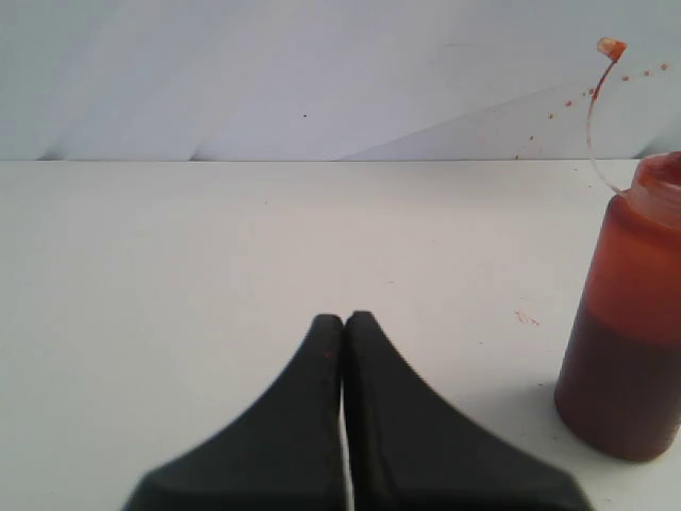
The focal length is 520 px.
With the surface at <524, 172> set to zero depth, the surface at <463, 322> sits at -0.241 m.
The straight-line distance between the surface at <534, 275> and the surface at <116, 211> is 0.427 m.
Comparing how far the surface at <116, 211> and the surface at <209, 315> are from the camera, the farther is the surface at <116, 211>.
